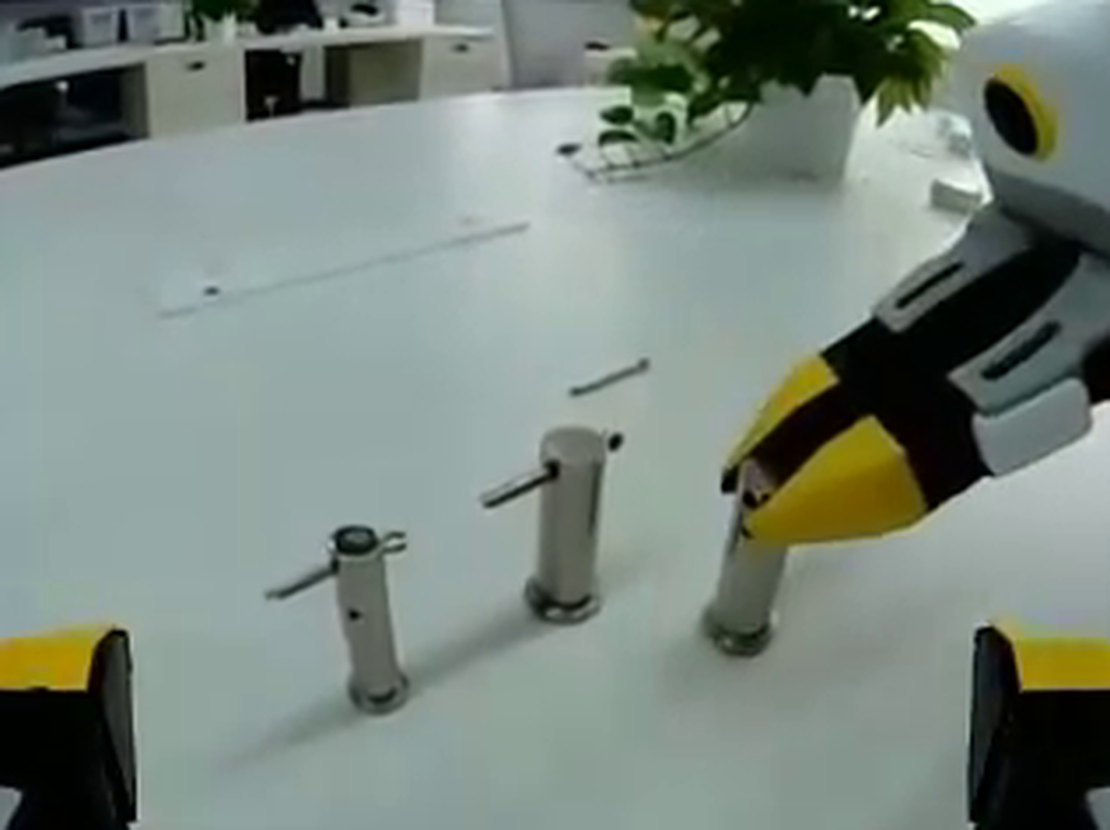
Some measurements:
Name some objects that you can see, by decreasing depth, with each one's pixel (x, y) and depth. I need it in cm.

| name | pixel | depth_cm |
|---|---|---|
| white storage bin | [96, 22] | 420.4 |
| silver metal post | [740, 621] | 21.5 |
| silver metal post | [569, 478] | 20.9 |
| silver metal post | [358, 555] | 16.9 |

